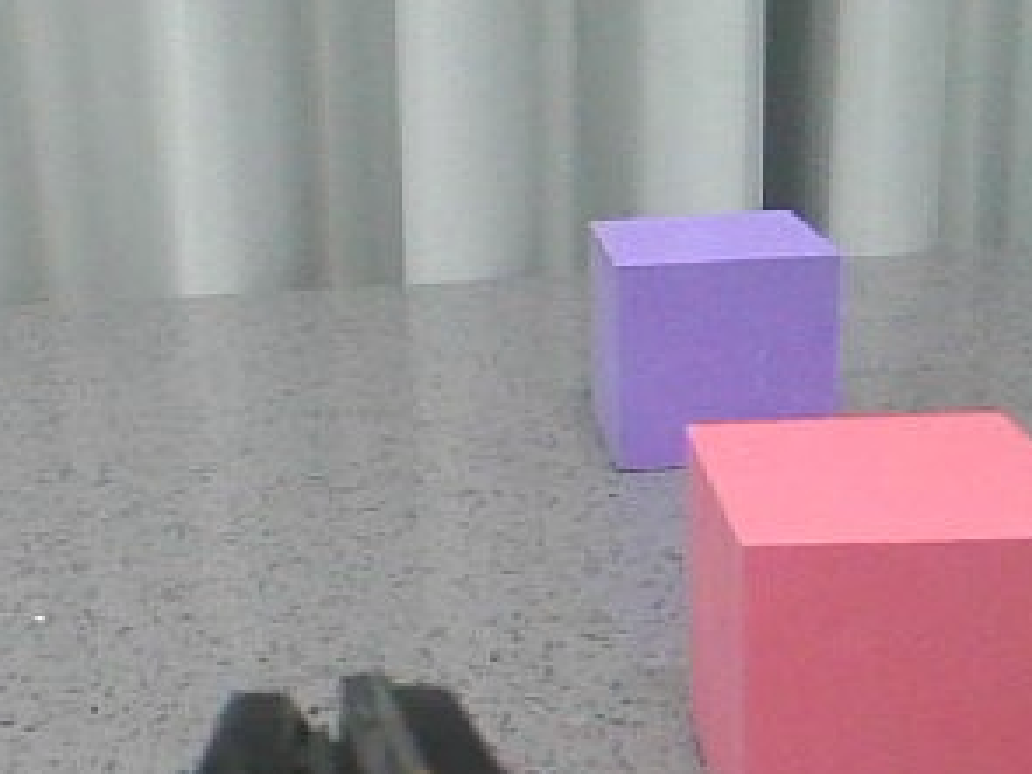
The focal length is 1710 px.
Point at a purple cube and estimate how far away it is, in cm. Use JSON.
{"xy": [715, 306], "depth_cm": 47.0}
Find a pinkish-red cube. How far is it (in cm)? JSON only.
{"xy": [900, 576], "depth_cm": 27.6}
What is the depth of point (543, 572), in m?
0.420
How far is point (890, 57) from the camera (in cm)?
69.1
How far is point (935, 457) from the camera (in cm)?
30.7
